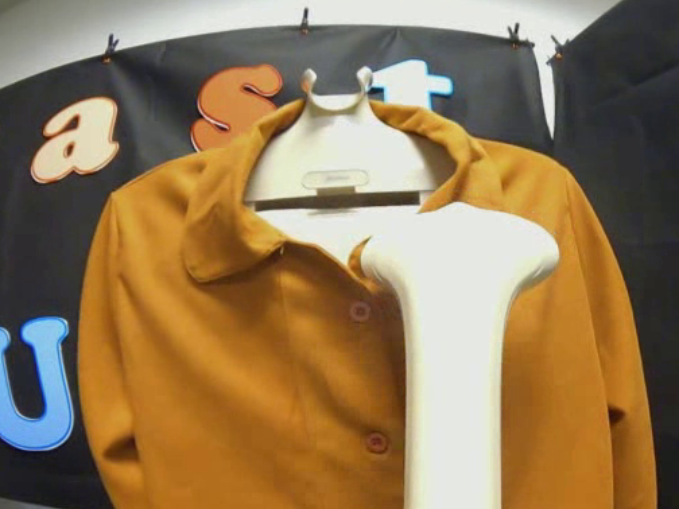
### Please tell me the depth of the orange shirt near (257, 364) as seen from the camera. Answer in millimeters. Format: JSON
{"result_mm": 287}

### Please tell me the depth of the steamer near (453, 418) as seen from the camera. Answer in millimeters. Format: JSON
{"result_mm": 115}

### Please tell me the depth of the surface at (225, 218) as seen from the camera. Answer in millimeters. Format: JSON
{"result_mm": 299}

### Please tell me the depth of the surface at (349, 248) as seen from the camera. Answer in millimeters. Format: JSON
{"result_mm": 306}

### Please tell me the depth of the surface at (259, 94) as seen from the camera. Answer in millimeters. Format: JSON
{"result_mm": 952}

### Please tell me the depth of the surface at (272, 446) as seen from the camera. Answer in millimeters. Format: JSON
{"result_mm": 269}

